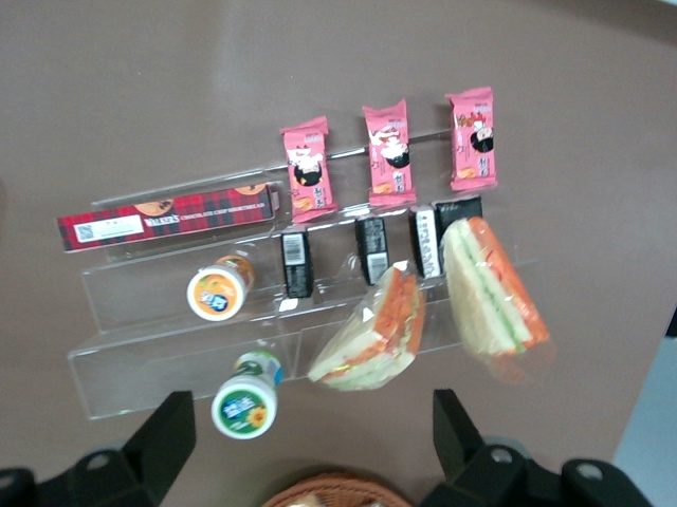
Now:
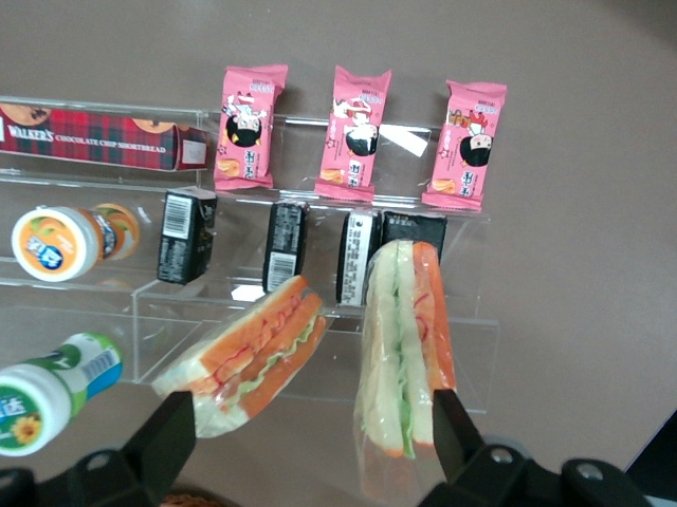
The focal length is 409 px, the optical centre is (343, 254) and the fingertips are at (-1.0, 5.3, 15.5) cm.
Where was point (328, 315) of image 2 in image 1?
[421, 288]
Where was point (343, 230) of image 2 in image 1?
[411, 226]
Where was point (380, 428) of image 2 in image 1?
[497, 341]
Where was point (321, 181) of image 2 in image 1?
[374, 195]
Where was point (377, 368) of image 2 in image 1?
[478, 307]
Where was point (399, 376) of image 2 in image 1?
[495, 306]
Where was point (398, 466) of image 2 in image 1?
[514, 361]
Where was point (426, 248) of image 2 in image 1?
[479, 221]
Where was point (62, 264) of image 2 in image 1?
[228, 305]
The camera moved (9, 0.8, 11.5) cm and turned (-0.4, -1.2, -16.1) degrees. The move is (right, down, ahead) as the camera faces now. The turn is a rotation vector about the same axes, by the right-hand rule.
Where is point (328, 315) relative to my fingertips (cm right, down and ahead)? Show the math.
Same point in image 1: (421, 288)
Lens distortion: small
Without the rotation = (421, 288) rotated by (0.4, 1.2, 16.1) degrees = (418, 307)
Shift in x = 418 - 328 = 90 px
Pixels from centre = 418 - 343 = 75 px
Depth = (focal length * move right - pixels from centre * move ahead) / shift = (409 * 9 - 75 * 11.5) / 90 = (3681 - 862.5) / 90 = 2818.5 / 90 = 31.3 cm
Right of the camera = (x - centre x) * depth / focal length = (328 - 343) * 31.3 / 409 = -1.1 cm
Down from the camera = (y - centre y) * depth / focal length = (315 - 254) * 31.3 / 409 = 4.7 cm
From the fingertips = (right, down, depth) - fingertips = (-1.1, 4.7, 31.3) - (-1.0, 5.3, 15.5) = (-0.1, -0.6, 15.8) cm
If I closed now, would that point be between the fingertips? no
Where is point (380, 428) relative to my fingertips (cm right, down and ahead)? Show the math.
Same point in image 1: (497, 341)
Lens distortion: small
Without the rotation = (497, 341) rotated by (0.4, 1.2, 16.1) degrees = (476, 379)
Shift in x = 476 - 380 = 96 px
Pixels from centre = 476 - 343 = 133 px
Depth = (focal length * move right - pixels from centre * move ahead) / shift = (409 * 9 - 133 * 11.5) / 96 = (3681 - 1529.5) / 96 = 2151.5 / 96 = 22.4 cm
Right of the camera = (x - centre x) * depth / focal length = (380 - 343) * 22.4 / 409 = 2.0 cm
Down from the camera = (y - centre y) * depth / focal length = (428 - 254) * 22.4 / 409 = 9.5 cm
From the fingertips = (right, down, depth) - fingertips = (2.0, 9.5, 22.4) - (-1.0, 5.3, 15.5) = (3.0, 4.2, 6.9) cm
If I closed now, would that point be between the fingertips? no
